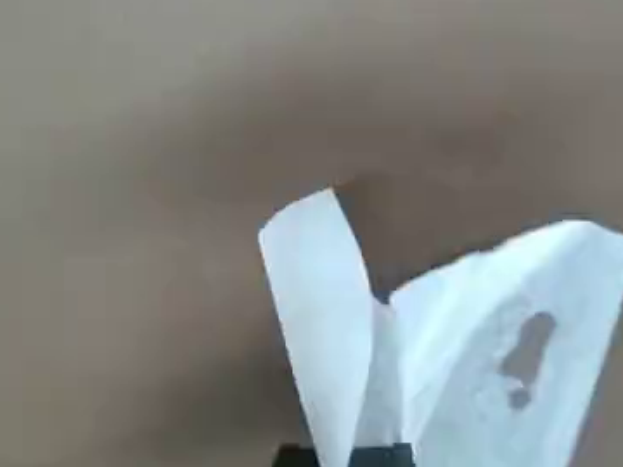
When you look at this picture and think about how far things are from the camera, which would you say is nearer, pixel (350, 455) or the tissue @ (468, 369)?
pixel (350, 455)

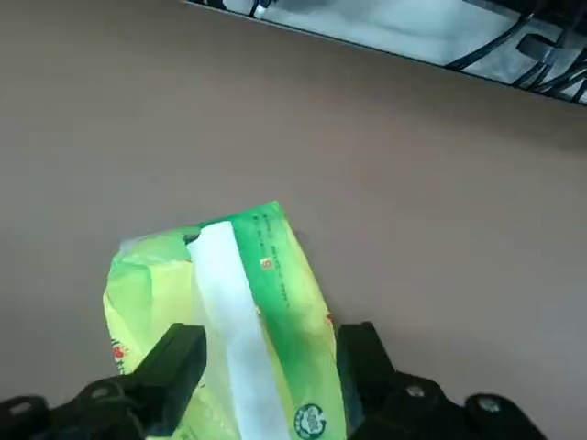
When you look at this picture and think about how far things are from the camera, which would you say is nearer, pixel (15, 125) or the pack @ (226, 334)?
the pack @ (226, 334)

